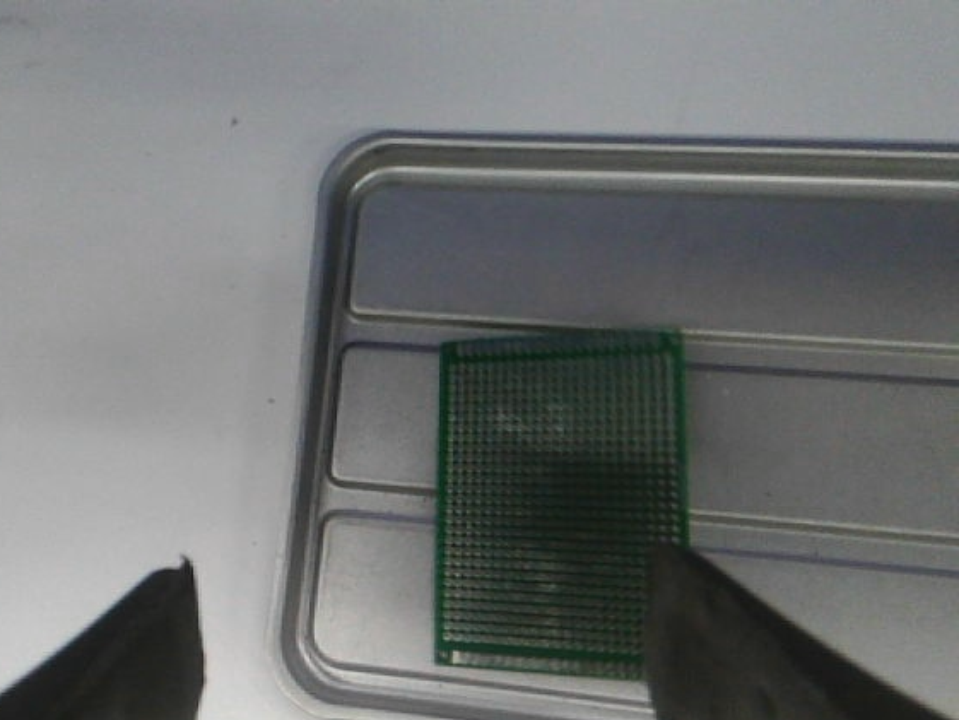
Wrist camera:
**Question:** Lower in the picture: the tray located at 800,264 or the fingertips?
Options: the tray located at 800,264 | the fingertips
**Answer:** the fingertips

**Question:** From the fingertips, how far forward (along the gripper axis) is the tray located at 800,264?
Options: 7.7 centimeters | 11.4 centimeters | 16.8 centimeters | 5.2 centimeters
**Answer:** 11.4 centimeters

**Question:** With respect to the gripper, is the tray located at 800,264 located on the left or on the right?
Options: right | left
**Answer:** right

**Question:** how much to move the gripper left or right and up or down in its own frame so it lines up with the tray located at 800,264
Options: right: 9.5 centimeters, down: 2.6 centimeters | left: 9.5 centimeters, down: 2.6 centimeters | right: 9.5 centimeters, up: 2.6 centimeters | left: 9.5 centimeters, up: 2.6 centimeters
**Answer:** right: 9.5 centimeters, up: 2.6 centimeters

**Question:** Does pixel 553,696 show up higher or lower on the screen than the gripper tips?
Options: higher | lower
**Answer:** lower

